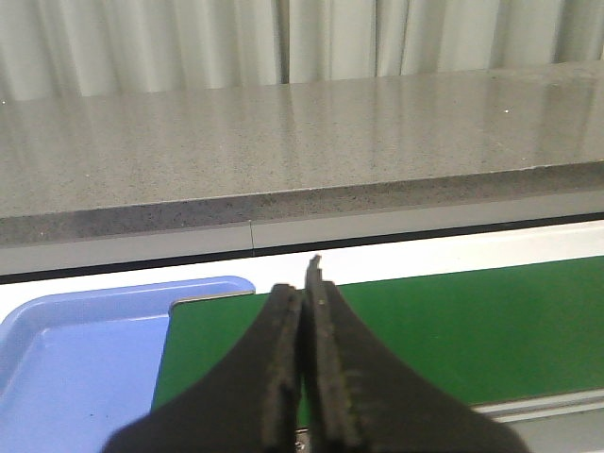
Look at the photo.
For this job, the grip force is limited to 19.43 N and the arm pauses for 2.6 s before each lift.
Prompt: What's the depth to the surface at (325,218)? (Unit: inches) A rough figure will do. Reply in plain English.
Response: 24 inches.

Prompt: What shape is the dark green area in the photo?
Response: A long rectangle

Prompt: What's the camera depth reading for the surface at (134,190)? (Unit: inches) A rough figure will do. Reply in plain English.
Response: It's 24 inches away.

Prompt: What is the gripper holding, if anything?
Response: Nothing

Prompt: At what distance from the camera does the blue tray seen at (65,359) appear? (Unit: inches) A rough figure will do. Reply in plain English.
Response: Somewhere near 18 inches.

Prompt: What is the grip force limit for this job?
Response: The grip force limit is 19.43 N.

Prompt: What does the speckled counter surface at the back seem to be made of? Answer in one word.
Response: Stone

